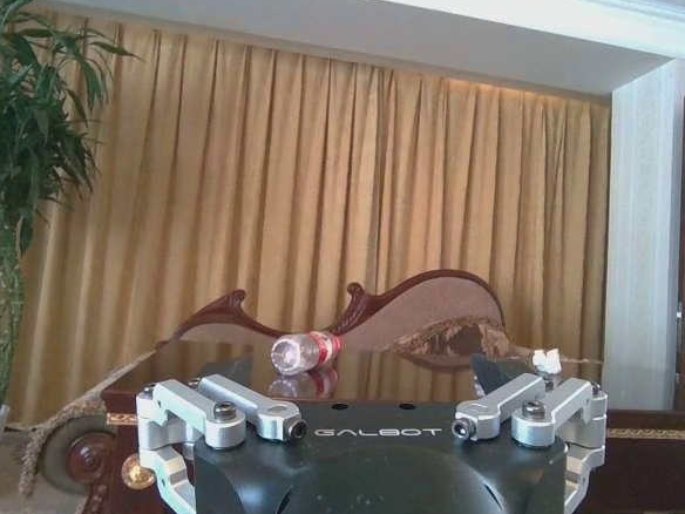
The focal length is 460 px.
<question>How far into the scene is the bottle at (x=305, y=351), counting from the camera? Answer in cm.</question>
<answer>That's 73cm.</answer>
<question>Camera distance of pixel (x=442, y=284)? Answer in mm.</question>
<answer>I'd estimate 2340mm.</answer>
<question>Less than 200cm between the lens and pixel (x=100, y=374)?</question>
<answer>no</answer>
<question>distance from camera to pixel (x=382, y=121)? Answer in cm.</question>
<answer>292cm or so.</answer>
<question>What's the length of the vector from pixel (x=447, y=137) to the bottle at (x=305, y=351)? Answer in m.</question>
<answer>Straight line: 2.59m.</answer>
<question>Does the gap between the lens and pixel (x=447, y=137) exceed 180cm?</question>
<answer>yes</answer>
